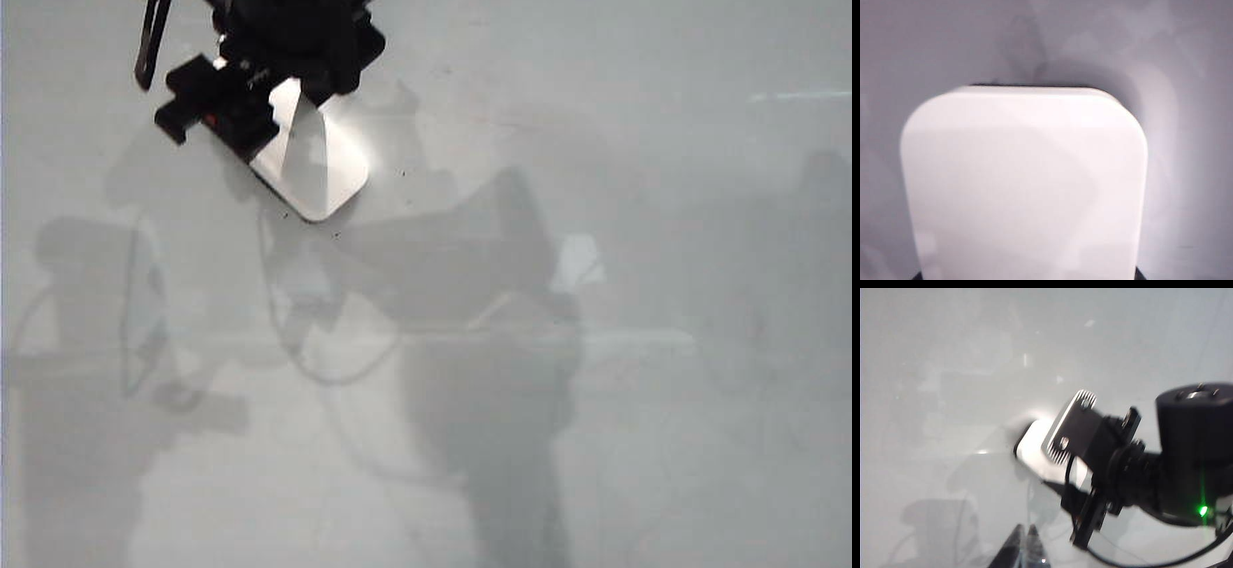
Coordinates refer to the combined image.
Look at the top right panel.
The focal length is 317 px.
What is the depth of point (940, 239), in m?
0.087
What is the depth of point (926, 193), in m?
0.082
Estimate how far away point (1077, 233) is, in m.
0.087
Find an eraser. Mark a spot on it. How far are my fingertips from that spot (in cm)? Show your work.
Where the fingertips would meet: pixel (1033, 278), depth ≈ 9.6 cm
Eraser: pixel (1025, 197), depth ≈ 8.3 cm
Forward = object depth - fingertip depth = 8.3 - 9.6 = -1.3 cm
Right of the fingertips ≈ -0.1 cm
Down from the fingertips ≈ -2.6 cm
Straight-line distance = √(forward² + right² + down²) = √((-1.3)² + (-0.1)² + (-2.6)²) = 2.9 cm
